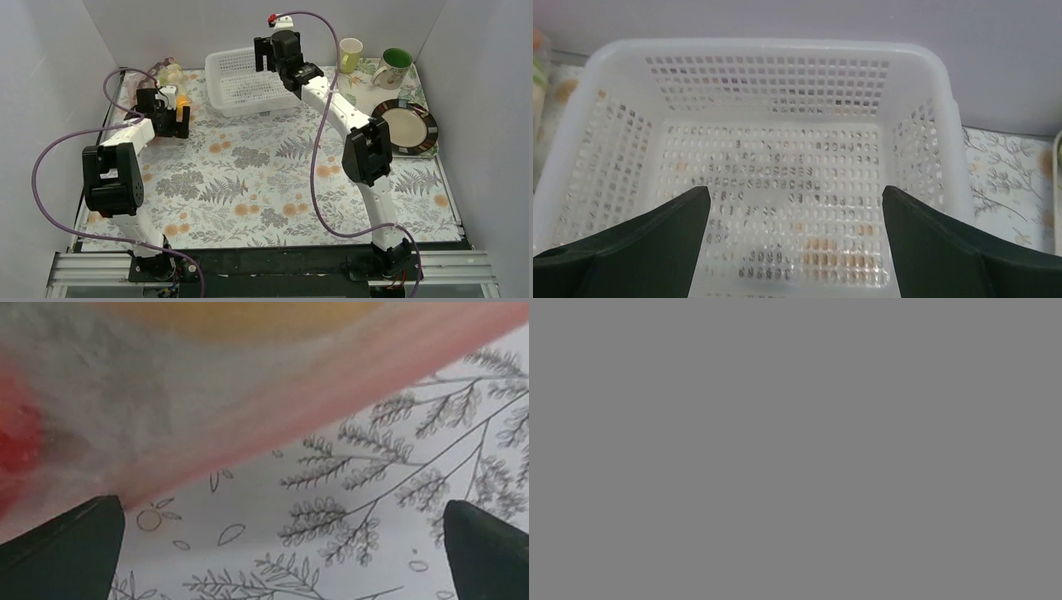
> Horizontally speaking, is the bag near (128, 376) right of the tool tip?
No.
> How much reach is still needed along the approach axis to get level with the bag near (128, 376)?
About 53 millimetres, forward only.
